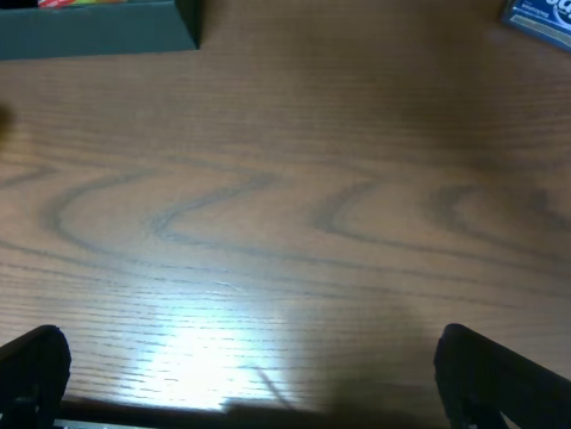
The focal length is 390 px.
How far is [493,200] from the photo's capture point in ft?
1.073

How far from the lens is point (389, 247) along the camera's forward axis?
0.325 meters

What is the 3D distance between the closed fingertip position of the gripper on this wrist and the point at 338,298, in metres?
0.237

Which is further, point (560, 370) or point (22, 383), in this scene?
point (560, 370)

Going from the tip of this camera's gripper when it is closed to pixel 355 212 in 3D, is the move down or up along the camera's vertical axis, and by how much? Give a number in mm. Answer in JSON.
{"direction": "up", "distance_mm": 36}

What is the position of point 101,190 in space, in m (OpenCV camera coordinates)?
(-0.159, -0.021, 0.318)

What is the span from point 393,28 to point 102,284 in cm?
32.5

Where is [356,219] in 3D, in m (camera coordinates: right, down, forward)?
(0.057, 0.004, 0.324)

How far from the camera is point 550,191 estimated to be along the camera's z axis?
12.92 inches

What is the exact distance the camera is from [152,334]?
0.319 m

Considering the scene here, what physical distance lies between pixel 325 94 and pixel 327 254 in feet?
0.433

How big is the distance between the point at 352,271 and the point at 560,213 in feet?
0.558

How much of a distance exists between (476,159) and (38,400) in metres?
0.334

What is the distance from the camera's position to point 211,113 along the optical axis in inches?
12.67

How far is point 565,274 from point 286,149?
0.243m

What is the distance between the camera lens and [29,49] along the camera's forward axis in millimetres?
296

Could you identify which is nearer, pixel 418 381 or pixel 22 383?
pixel 22 383

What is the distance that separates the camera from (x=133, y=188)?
319 millimetres

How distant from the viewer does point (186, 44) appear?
0.307m

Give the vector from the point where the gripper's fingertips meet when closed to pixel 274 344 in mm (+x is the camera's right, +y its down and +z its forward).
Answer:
(0, 74, 227)

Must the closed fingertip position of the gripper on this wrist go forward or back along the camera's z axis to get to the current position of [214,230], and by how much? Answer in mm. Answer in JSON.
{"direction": "forward", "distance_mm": 226}

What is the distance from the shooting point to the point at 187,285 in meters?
0.320

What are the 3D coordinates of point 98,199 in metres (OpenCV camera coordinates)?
(-0.162, -0.013, 0.318)

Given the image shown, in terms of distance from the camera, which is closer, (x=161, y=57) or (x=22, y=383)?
(x=22, y=383)

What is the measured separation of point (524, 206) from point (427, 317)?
0.117 metres
